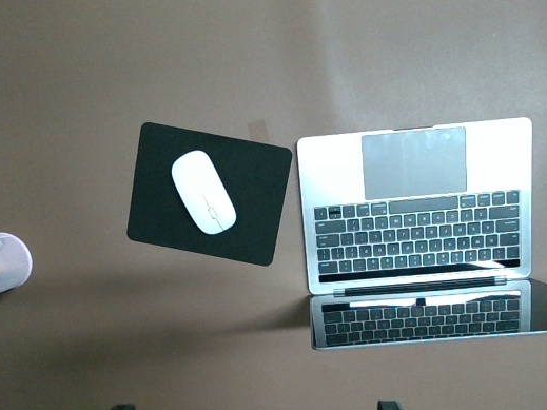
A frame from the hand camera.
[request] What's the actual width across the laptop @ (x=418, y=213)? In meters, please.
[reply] It's about 0.300 m across.
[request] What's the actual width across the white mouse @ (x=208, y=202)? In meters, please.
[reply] It's about 0.057 m across.
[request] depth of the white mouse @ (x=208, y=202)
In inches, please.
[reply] Close to 21.0 in.
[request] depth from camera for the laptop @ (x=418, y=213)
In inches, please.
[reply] Roughly 21.2 in.
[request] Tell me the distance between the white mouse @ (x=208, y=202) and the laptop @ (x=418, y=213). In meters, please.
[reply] Estimated: 0.278 m.
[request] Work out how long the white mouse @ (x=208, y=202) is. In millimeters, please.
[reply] around 110 mm
